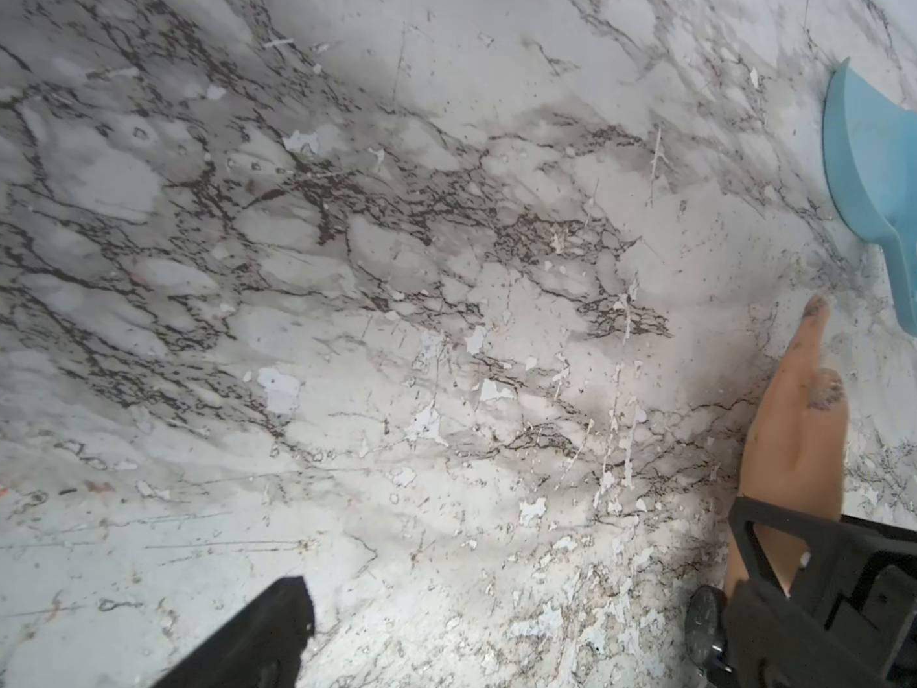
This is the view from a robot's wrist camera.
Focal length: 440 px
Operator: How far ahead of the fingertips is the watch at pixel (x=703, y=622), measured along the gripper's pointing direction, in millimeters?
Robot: 94 mm.
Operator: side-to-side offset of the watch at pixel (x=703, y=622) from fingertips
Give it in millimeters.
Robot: Right 108 mm.
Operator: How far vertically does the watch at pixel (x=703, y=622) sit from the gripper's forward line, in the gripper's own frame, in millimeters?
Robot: Down 155 mm.
